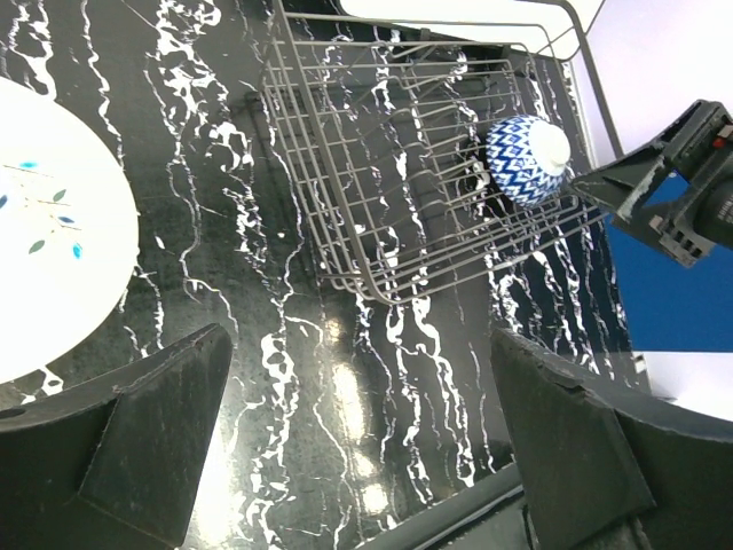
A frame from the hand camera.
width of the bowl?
9.7 cm
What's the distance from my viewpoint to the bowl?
50.8 cm
